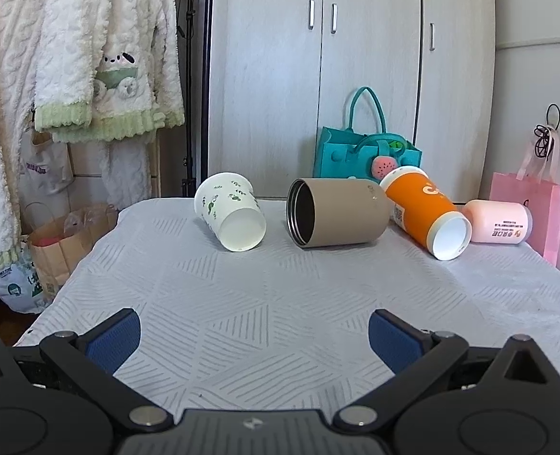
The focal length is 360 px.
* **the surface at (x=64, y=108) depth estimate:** 544 mm
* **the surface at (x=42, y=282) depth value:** 880 mm
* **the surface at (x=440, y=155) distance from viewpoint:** 1178 mm
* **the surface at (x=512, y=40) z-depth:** 970 mm
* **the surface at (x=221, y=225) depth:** 356 mm
